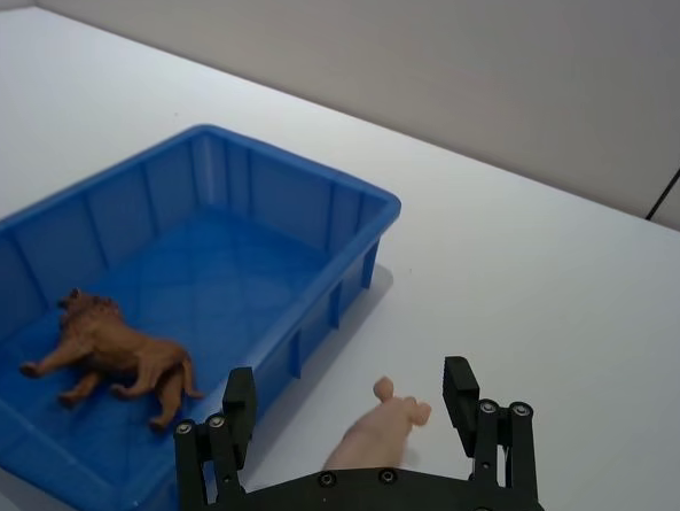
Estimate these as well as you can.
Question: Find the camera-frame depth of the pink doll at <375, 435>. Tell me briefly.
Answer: 20.4 cm.

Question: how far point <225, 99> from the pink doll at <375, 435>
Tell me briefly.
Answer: 48.9 cm

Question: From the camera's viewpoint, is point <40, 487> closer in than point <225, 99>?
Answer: Yes

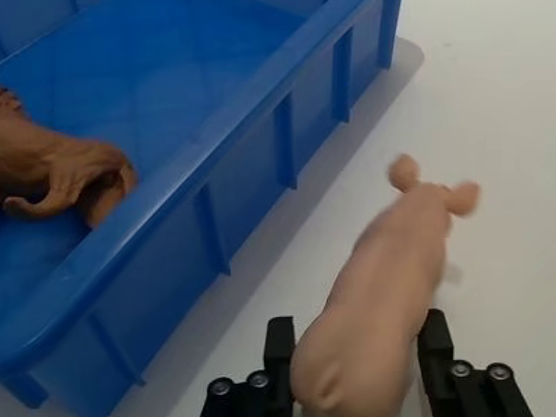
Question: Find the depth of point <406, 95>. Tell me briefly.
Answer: 26.7 cm.

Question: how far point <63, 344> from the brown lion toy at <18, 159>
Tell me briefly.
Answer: 9.7 cm

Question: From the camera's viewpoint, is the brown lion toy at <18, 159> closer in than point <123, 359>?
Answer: No

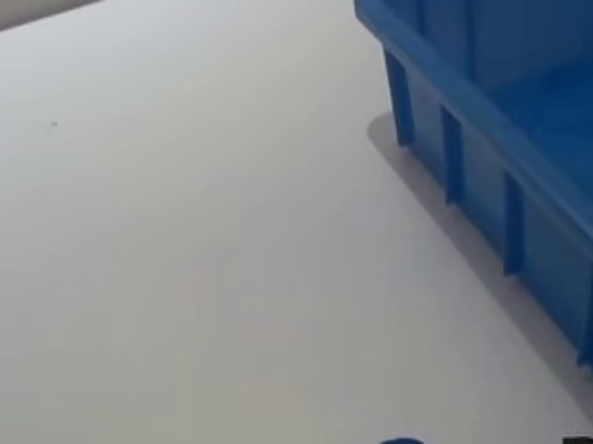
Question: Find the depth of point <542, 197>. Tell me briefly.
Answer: 19.9 cm.

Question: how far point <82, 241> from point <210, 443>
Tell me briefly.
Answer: 11.3 cm

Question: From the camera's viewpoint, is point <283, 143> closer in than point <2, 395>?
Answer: No

